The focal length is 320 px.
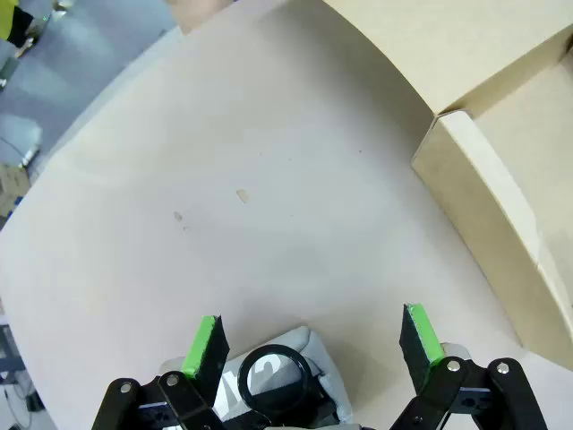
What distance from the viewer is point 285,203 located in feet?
0.833

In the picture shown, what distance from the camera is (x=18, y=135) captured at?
1429mm

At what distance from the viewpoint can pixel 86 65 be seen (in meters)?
1.331

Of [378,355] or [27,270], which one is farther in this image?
[27,270]

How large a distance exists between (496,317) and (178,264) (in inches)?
10.42

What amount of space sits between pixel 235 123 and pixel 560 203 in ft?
0.972

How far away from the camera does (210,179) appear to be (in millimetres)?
268

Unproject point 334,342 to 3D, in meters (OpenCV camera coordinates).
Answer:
(0.036, 0.093, 0.232)

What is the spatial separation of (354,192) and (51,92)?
192.1cm

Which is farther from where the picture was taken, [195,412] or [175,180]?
[175,180]

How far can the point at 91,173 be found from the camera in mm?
296

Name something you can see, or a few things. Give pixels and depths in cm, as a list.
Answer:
- box [488, 210]: 15.7 cm

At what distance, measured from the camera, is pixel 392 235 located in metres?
0.236

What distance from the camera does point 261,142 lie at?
0.868 feet

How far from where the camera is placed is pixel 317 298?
0.784 feet

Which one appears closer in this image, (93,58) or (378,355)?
(378,355)

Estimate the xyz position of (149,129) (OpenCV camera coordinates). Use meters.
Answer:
(-0.134, -0.088, 0.289)

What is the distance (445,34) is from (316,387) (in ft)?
0.725
